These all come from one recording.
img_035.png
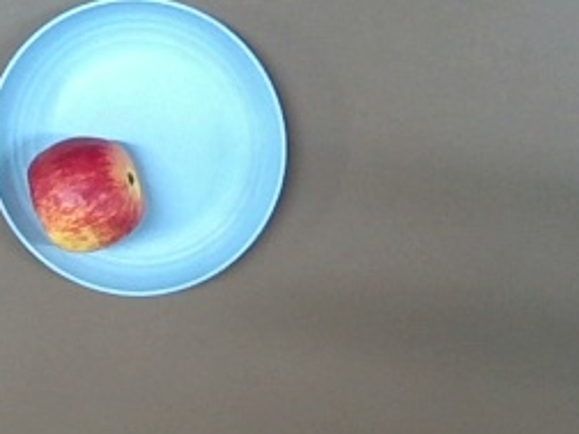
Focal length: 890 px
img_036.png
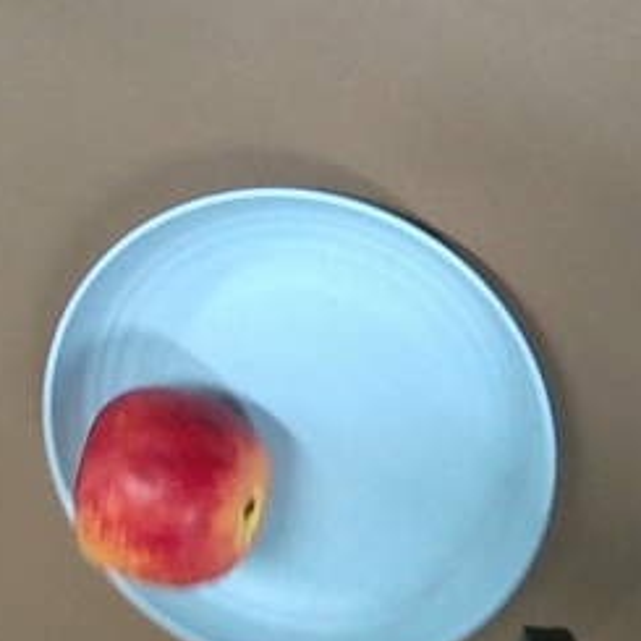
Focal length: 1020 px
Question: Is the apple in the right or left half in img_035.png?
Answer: left

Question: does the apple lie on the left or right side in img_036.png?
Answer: left

